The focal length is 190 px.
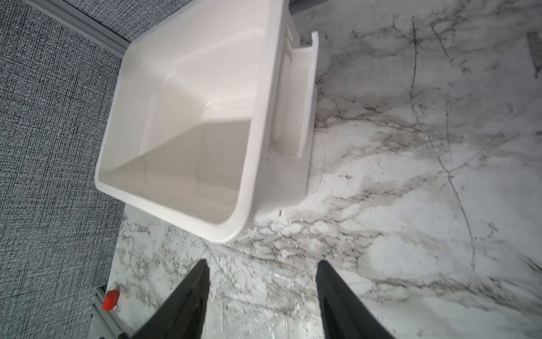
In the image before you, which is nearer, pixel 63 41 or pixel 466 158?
pixel 466 158

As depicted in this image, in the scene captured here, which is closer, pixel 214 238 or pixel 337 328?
pixel 337 328

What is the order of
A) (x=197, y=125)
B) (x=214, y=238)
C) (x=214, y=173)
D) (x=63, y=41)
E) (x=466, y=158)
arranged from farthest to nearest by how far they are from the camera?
(x=63, y=41), (x=197, y=125), (x=214, y=173), (x=466, y=158), (x=214, y=238)

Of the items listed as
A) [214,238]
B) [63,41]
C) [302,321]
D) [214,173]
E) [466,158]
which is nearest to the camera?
[214,238]

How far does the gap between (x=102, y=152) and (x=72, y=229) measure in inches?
17.76

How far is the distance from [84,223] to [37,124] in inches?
11.36

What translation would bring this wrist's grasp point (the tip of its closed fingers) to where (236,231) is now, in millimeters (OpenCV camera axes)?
(-17, -4, 41)

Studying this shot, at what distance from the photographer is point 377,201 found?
0.236m

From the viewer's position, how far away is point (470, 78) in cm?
20.8

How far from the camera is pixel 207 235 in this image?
5.84 inches

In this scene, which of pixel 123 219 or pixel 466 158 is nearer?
pixel 466 158

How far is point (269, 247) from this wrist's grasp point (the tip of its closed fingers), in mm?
226

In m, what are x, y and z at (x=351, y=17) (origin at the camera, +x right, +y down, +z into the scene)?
(0.140, -0.212, 0.296)

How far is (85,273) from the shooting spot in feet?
1.954

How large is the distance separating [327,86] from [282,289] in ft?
0.983

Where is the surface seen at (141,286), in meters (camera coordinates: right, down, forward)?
(-0.307, 0.295, 0.481)

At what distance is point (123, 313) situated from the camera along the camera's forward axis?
0.506 metres

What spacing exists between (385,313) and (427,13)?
13.59 inches

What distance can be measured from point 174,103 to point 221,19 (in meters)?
0.218

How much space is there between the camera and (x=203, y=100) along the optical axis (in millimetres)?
443

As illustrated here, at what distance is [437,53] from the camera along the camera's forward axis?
8.97 inches

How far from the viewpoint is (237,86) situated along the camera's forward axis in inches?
14.41

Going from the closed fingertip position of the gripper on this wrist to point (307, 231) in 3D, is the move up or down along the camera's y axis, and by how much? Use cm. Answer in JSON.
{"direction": "down", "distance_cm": 4.4}

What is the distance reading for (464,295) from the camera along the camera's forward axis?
0.603 feet

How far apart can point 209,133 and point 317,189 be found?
27.4 centimetres

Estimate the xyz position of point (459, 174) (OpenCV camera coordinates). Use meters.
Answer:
(0.208, 0.012, 0.200)

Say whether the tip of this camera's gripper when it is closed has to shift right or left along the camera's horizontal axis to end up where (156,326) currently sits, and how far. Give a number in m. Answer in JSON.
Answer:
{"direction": "left", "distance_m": 0.032}
